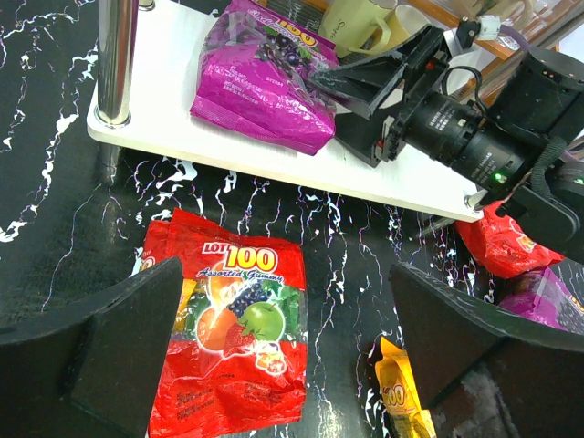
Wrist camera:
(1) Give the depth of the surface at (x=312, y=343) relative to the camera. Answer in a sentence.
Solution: From the viewpoint of this photo, the surface at (x=312, y=343) is 38.5 centimeters away.
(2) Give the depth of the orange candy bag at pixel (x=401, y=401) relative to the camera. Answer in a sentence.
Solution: From the viewpoint of this photo, the orange candy bag at pixel (x=401, y=401) is 35.9 centimeters away.
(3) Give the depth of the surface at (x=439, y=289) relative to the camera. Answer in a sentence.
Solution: From the viewpoint of this photo, the surface at (x=439, y=289) is 10.9 centimeters away.
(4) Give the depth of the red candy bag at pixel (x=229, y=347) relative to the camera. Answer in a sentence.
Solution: From the viewpoint of this photo, the red candy bag at pixel (x=229, y=347) is 28.2 centimeters away.
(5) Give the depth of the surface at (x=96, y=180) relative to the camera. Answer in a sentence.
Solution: From the viewpoint of this photo, the surface at (x=96, y=180) is 35.1 centimeters away.
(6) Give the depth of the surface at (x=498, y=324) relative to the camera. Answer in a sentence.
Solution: From the viewpoint of this photo, the surface at (x=498, y=324) is 8.2 centimeters away.
